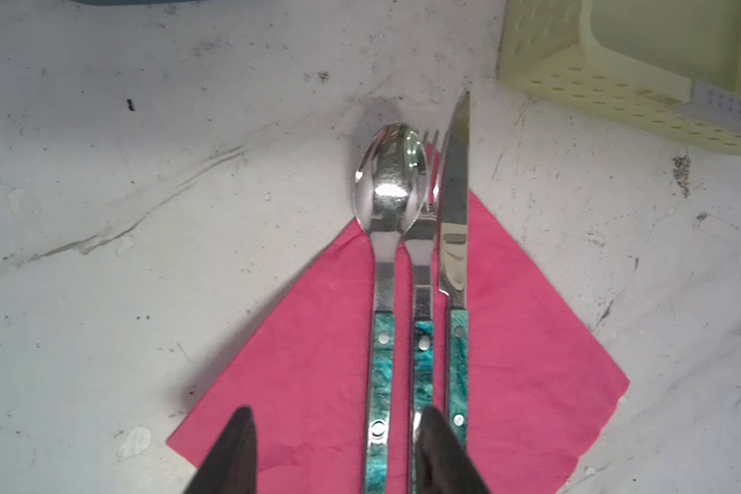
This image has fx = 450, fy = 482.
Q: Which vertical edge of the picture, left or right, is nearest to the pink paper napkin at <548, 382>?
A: right
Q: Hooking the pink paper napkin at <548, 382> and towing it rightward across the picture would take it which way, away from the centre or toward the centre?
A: away from the centre
